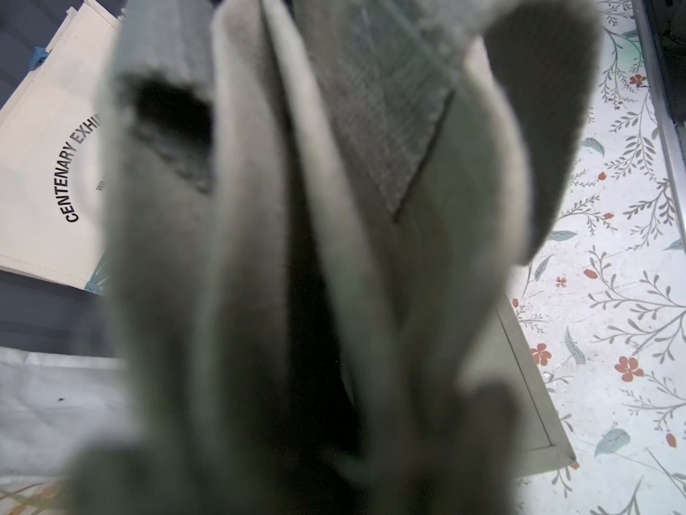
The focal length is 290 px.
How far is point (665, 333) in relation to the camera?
228 millimetres

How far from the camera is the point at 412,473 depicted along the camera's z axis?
0.081 m

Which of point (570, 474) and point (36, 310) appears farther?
point (36, 310)

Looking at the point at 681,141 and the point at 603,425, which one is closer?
the point at 603,425

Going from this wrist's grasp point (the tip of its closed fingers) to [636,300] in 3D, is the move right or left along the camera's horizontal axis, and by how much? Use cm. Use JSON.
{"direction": "right", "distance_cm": 25.7}

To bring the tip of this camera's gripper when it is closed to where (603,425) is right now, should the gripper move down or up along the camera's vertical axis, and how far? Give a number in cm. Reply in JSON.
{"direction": "down", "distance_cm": 7.8}

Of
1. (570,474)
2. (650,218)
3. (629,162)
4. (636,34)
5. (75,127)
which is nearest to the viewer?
(570,474)

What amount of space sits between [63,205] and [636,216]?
0.674m

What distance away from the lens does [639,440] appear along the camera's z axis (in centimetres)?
21.2

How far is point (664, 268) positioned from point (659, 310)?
0.122ft

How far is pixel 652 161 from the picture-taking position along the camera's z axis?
0.902ft

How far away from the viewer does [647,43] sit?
318 mm

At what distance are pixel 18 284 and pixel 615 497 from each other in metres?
0.694

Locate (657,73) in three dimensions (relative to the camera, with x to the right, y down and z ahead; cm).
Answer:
(35.0, -19.2, 30.2)

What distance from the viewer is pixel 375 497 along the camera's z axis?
0.198 ft

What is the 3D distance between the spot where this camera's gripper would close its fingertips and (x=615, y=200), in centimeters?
34.1

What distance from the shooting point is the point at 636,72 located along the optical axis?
0.312 meters

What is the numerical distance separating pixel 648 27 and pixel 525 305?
0.356 metres

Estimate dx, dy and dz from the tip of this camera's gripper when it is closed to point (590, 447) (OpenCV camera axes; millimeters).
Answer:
(195, 94, 127)

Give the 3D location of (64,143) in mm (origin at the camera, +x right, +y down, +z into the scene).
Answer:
(-371, -143, 406)

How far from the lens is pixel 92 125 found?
0.422 meters

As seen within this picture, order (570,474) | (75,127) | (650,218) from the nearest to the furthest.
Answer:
(570,474) < (650,218) < (75,127)

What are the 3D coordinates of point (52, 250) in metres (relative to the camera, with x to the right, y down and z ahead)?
(-0.376, -0.009, 0.394)

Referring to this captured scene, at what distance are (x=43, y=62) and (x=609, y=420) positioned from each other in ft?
2.352

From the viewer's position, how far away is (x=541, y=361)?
256mm

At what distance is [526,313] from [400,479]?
0.254 meters
